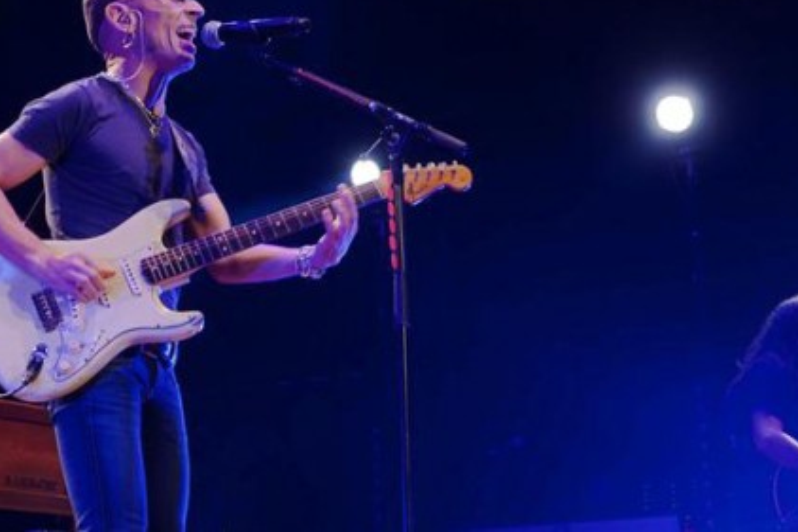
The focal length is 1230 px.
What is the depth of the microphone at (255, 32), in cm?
392.0
